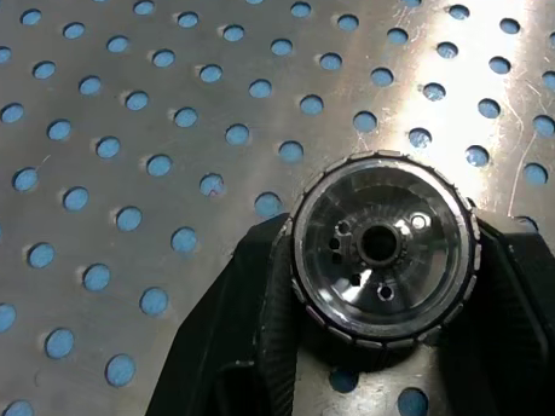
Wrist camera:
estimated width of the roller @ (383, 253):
3.9 centimetres
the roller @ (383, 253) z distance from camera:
9.7 centimetres
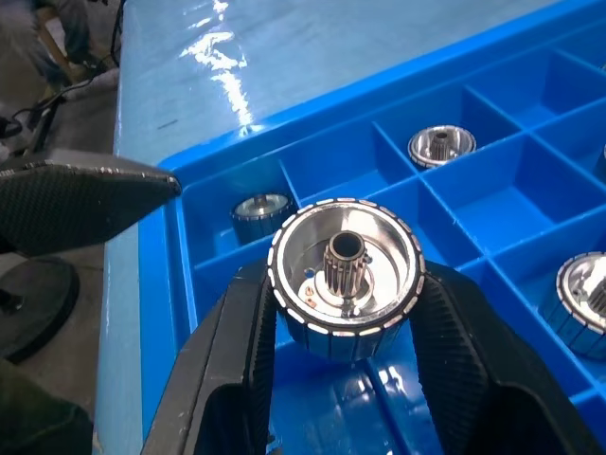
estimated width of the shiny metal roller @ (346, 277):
3.5 centimetres
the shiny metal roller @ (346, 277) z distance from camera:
8.3 centimetres
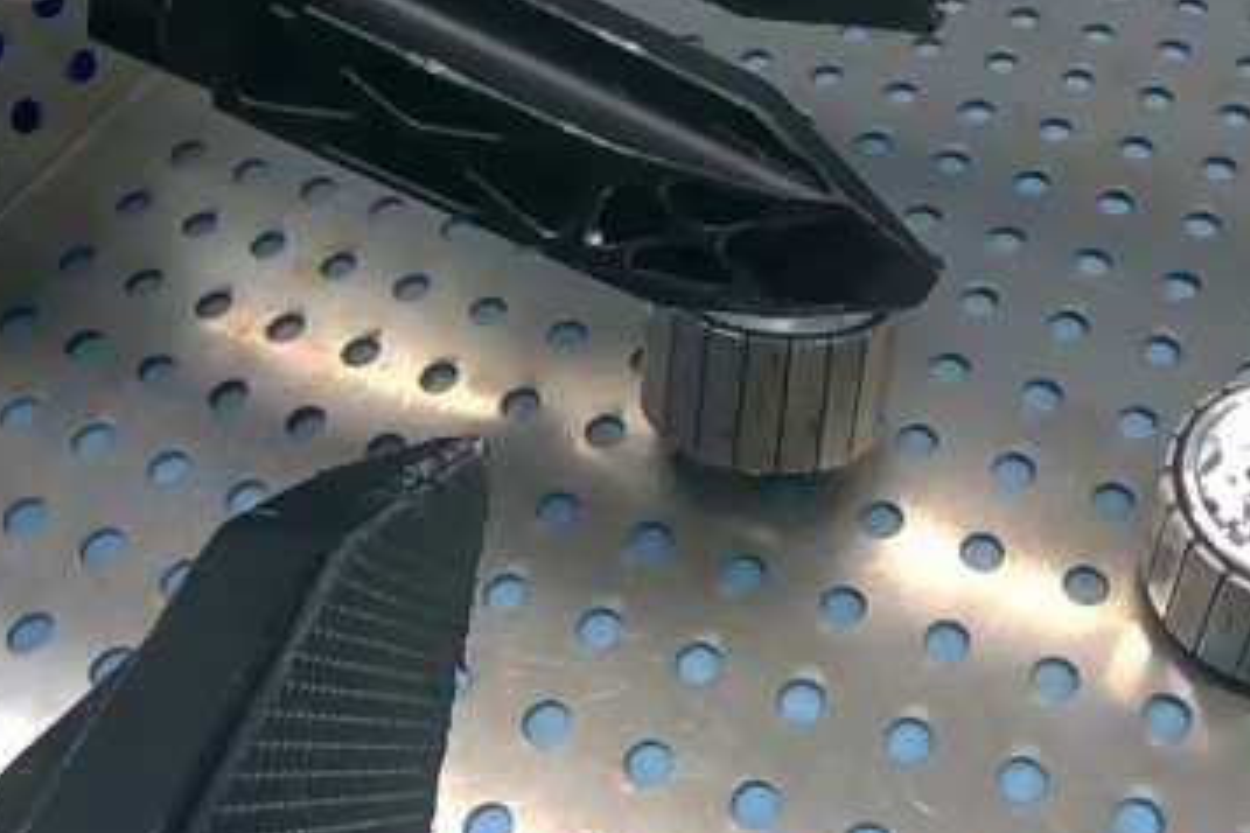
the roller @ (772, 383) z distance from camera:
19.3 centimetres
